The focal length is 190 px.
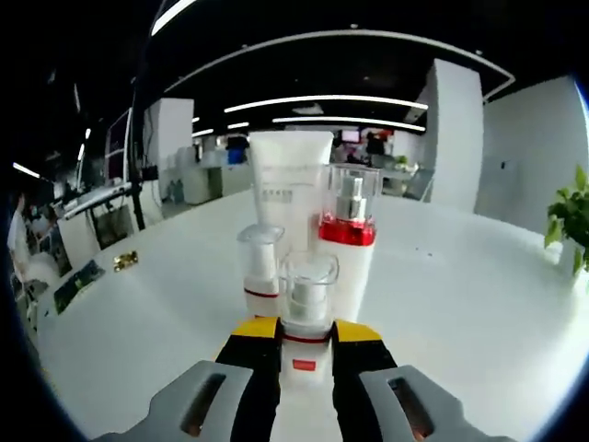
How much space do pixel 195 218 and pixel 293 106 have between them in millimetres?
4694

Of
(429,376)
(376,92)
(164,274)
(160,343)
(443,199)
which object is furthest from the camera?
(376,92)

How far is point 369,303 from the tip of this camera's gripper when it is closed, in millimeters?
122

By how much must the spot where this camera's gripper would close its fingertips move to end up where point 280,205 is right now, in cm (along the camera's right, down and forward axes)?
(-3.0, -7.2, 0.6)

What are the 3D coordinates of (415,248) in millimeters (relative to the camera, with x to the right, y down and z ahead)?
(226, 37, 360)

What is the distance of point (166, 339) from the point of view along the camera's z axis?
147 mm

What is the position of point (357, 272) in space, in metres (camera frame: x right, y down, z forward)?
(0.033, 0.027, 0.122)

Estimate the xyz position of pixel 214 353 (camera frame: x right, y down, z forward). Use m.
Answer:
(-0.090, 0.120, 0.148)

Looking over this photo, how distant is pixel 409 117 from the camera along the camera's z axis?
3.60 m

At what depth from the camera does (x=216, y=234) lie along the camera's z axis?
40.6 centimetres

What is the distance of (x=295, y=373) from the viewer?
105 millimetres

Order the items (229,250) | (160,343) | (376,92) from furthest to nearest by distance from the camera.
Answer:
(376,92) > (229,250) > (160,343)

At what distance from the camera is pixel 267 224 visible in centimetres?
13.8

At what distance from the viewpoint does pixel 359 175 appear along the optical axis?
0.11m

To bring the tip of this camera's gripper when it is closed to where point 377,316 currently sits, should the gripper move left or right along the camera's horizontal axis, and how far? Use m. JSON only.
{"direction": "right", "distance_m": 0.072}

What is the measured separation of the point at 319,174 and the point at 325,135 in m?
0.03

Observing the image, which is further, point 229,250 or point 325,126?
point 325,126

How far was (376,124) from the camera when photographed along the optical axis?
3925 millimetres

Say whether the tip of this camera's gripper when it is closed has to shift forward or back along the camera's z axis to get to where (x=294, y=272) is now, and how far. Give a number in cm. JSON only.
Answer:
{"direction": "back", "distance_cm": 4.1}

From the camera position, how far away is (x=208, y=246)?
1.156 feet

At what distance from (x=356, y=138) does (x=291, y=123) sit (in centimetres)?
167.1

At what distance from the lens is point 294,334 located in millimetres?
92

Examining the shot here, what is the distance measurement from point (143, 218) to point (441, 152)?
112.32 inches

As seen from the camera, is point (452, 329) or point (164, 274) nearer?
point (452, 329)

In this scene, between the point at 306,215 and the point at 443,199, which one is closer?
the point at 306,215

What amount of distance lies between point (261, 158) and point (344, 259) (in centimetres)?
8.8

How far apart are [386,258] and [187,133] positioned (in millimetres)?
4587
